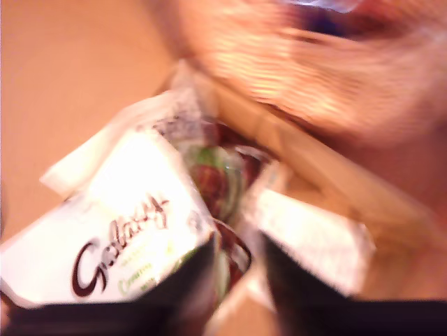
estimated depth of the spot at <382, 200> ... 0.224 m
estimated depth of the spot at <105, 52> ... 0.243 m
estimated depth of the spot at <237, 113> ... 0.236 m
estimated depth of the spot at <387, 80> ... 0.207 m
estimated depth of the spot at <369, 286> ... 0.241 m
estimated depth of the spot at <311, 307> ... 0.067 m
